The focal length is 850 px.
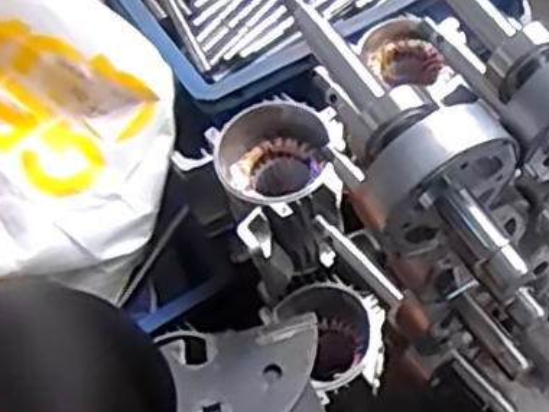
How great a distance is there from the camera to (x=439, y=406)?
0.808 m

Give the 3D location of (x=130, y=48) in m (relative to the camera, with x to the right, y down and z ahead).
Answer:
(-0.113, -0.130, 0.716)

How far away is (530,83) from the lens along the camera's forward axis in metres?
0.255

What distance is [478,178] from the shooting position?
0.844 feet

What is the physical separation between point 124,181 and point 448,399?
353 mm

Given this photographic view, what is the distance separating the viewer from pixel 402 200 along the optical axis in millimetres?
246

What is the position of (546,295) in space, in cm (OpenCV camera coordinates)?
(12.6, 4.2, 38.7)

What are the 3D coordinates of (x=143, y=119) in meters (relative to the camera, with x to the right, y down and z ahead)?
(-0.104, -0.074, 0.737)

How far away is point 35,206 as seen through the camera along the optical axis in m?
0.728

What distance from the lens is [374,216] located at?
0.819 feet

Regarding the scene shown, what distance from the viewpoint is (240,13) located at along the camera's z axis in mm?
776

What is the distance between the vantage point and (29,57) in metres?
0.713

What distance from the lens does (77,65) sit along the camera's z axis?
2.342 feet

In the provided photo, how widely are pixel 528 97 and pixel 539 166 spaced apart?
31mm
